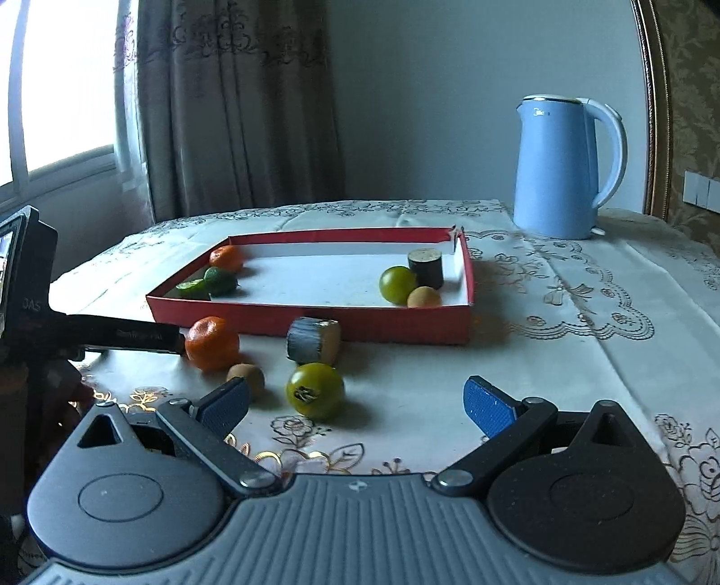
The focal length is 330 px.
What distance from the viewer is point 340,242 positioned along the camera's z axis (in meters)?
0.425

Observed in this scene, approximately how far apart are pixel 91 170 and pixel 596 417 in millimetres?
1224

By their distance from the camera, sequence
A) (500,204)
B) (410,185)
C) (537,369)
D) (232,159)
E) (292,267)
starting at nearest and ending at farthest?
(537,369), (292,267), (500,204), (232,159), (410,185)

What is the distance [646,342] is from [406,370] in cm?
22.6

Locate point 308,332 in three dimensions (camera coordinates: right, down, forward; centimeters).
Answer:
(-3.4, 2.2, 23.1)

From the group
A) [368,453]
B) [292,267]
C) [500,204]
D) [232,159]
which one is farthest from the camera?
[232,159]

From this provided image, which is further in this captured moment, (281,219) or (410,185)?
(410,185)

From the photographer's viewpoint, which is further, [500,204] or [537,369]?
[500,204]

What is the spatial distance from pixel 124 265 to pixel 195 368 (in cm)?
43.2

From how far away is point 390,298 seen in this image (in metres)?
0.307

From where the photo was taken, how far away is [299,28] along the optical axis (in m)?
1.047

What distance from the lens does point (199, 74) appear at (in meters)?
0.798

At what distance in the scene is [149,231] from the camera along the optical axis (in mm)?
723

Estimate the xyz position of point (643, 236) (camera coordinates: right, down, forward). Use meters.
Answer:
(0.540, -0.123, 0.460)

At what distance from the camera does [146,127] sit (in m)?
0.732

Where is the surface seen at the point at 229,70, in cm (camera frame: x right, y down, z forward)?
(-42.4, -75.5, 86.2)

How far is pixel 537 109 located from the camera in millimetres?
407

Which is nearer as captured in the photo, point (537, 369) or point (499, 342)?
point (537, 369)

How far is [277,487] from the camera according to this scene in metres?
0.056

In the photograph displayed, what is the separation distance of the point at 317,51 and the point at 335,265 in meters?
1.297

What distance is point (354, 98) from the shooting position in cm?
122.6

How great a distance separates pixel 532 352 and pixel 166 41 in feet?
3.829

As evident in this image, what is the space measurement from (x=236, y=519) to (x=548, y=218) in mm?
546
